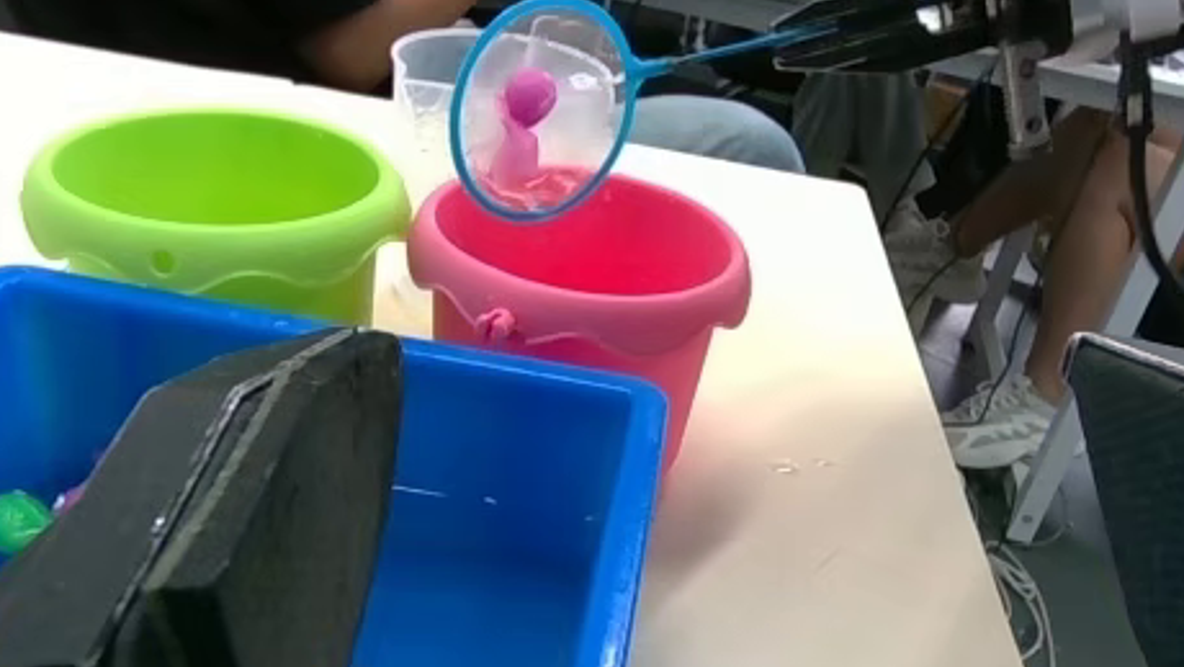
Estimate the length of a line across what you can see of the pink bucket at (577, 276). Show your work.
Physical span: about 10.3 cm
Edges: (432, 196), (707, 348)
Span in pixels = sqrt((707 - 432)^2 + (348 - 196)^2) = 314 px
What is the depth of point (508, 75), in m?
0.32
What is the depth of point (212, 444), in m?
0.07
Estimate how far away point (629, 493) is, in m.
0.24
